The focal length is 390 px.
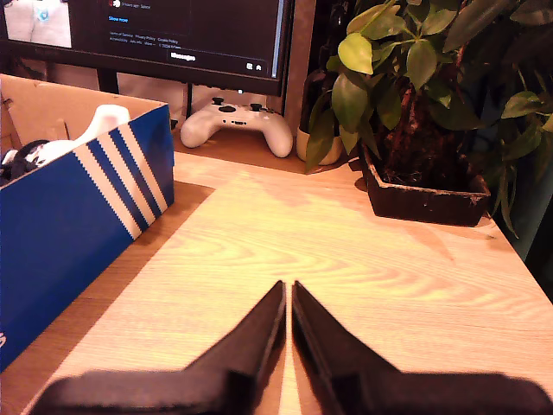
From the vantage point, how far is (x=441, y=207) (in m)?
0.431

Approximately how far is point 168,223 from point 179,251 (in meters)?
0.049

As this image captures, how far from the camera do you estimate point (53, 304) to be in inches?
10.84

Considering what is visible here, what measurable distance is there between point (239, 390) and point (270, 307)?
0.150 ft

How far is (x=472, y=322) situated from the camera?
318 mm

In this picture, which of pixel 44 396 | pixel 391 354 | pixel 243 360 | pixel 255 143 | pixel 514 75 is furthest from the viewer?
pixel 255 143

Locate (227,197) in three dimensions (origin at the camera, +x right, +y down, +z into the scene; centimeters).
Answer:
(-6.2, -1.2, 45.3)

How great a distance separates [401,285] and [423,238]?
0.090m

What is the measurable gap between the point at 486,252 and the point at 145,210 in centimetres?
34.2

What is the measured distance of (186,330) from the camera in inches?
11.13

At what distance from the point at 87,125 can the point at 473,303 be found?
40.1cm

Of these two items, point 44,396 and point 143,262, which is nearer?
point 44,396

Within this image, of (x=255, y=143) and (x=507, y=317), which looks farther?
(x=255, y=143)

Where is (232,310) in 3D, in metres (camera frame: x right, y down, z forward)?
(-0.038, 0.080, 0.303)

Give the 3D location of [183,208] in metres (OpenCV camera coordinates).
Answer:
(-0.105, 0.001, 0.422)

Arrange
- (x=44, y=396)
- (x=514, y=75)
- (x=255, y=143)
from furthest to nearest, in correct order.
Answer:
(x=255, y=143) → (x=514, y=75) → (x=44, y=396)

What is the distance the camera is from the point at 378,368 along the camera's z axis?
0.078 meters

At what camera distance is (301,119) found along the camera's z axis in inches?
21.23

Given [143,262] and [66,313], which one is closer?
[66,313]

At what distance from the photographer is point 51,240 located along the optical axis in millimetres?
259

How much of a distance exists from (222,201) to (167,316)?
0.177 m

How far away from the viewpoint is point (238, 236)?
388 millimetres

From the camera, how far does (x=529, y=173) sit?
0.463 meters
